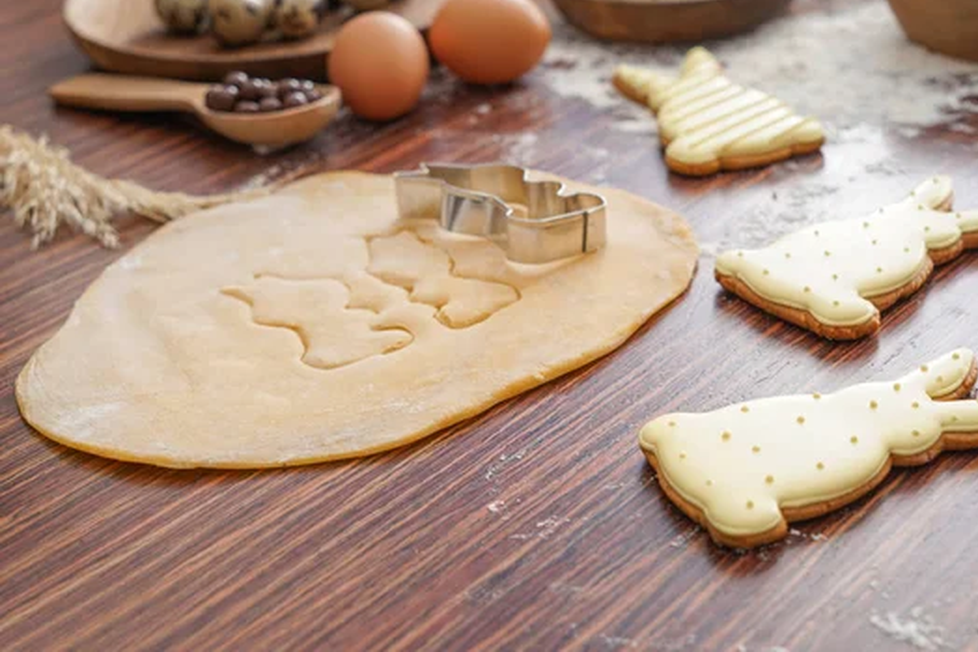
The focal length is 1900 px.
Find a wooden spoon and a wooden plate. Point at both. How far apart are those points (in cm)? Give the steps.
Wooden spoon: at (196, 103), depth: about 90.5 cm
Wooden plate: at (165, 55), depth: about 93.5 cm
Gap across the image: about 3.4 cm
Depth gap = 93.5 - 90.5 = 3.0 cm
Distance = sqrt(gap across the image^2 + depth gap^2) = sqrt(3.4^2 + 3.0^2) = 4.5 cm
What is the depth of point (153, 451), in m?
0.704
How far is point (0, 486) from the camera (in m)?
0.703
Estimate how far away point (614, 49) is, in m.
0.976
